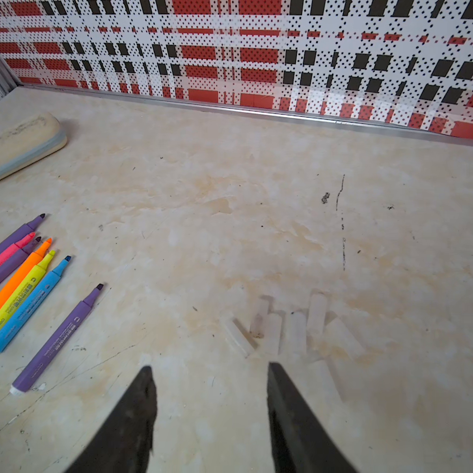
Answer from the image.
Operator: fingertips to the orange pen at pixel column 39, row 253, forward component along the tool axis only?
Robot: 0.238 metres
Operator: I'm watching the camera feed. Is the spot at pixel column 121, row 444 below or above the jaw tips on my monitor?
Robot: below
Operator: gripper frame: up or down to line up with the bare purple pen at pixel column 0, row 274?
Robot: down
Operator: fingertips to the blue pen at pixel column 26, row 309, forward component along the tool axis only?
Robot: 0.173 metres
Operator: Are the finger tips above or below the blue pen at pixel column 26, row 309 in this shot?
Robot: below
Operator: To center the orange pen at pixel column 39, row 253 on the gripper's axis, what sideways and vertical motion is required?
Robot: 0.231 metres left, then 0.092 metres down
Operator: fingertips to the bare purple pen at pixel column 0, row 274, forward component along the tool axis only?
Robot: 0.217 metres
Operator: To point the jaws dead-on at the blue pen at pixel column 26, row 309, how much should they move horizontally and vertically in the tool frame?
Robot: 0.217 metres left, then 0.124 metres down
